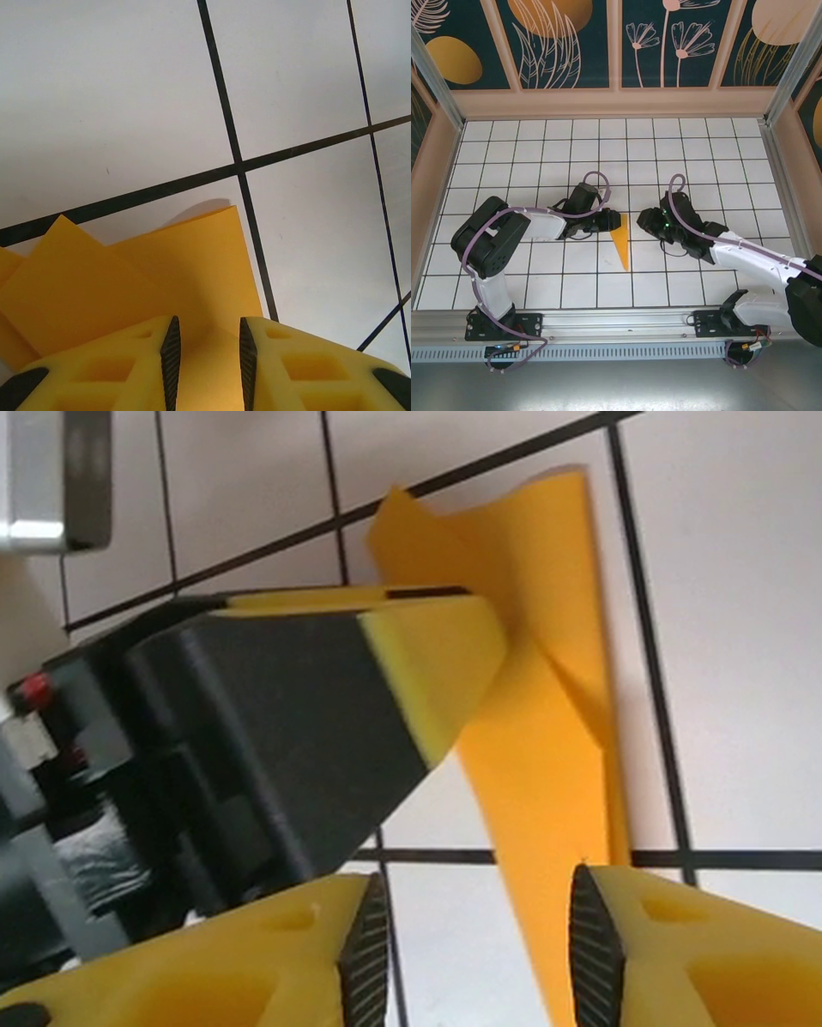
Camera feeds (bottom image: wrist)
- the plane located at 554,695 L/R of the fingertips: right
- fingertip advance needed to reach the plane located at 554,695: 0.105 metres
